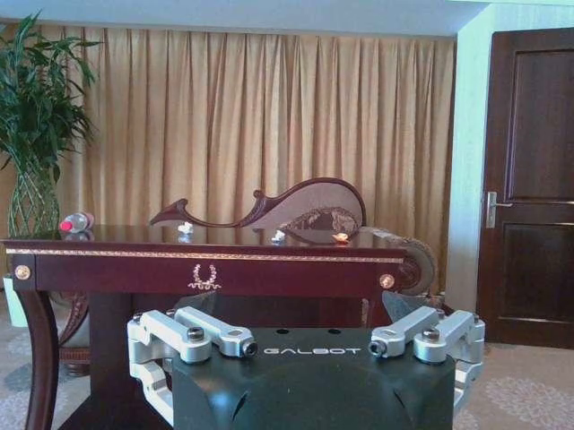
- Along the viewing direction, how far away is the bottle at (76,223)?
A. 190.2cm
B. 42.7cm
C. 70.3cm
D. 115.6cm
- D.
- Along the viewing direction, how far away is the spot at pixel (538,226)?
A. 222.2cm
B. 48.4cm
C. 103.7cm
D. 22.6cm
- A.
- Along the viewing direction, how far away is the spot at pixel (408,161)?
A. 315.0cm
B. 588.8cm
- A.
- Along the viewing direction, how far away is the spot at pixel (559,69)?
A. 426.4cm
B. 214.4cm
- B.
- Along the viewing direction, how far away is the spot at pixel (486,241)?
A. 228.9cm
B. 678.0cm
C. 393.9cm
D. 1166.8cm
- A.
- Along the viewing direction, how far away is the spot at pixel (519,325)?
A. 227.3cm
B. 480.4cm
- A.
